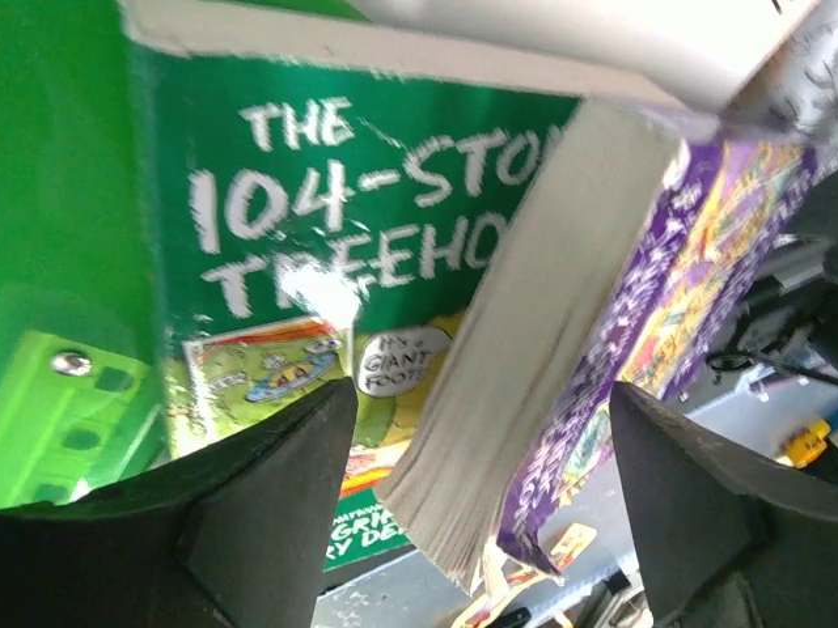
### The gripper must shift which way to line up with the book at (668, 189), left or right?
right

### how far forward along the gripper's pointing direction is the book at (668, 189) relative to the finger tips
(Unit: cm) A rough figure will do. Leave out the unit.
1

